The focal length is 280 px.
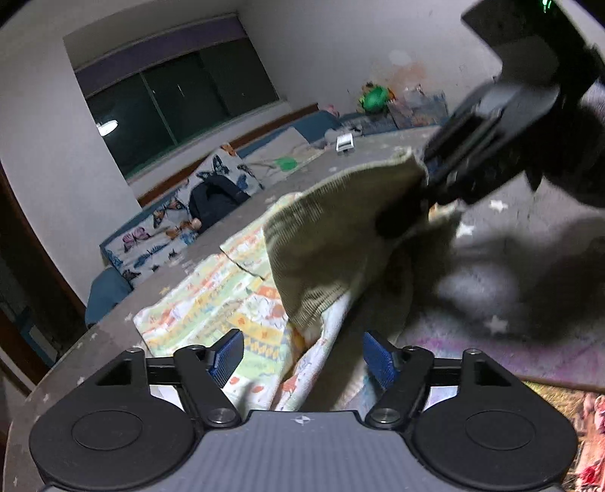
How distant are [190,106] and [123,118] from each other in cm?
72.5

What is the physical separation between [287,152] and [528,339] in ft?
7.028

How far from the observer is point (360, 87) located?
7.073 ft

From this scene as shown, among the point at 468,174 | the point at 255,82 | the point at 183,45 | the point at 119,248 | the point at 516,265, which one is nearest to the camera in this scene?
the point at 468,174

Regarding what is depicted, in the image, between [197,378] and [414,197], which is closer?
[197,378]

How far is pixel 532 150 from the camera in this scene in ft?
0.279

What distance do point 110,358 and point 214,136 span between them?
8.457 ft

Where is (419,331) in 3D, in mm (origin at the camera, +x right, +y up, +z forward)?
(73, -42, 165)

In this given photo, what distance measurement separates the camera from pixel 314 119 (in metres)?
2.301

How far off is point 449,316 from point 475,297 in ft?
0.078

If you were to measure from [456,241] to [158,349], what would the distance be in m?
0.311

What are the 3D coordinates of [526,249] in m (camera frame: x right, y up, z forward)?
(0.174, 0.012, 0.169)

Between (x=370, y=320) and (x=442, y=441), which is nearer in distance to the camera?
(x=442, y=441)

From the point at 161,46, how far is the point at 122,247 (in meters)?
2.192

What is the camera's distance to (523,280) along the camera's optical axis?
0.497ft

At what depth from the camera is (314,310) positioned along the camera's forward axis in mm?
157

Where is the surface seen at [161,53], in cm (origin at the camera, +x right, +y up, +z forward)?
(-145.0, 215.5, 195.8)

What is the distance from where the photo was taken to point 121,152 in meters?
2.055

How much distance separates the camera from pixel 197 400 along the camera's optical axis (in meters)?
0.064

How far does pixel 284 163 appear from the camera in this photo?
6.349 ft

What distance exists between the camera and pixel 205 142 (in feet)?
7.716

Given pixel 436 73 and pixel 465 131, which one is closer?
pixel 465 131

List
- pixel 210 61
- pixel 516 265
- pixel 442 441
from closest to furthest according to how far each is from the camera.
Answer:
1. pixel 442 441
2. pixel 516 265
3. pixel 210 61
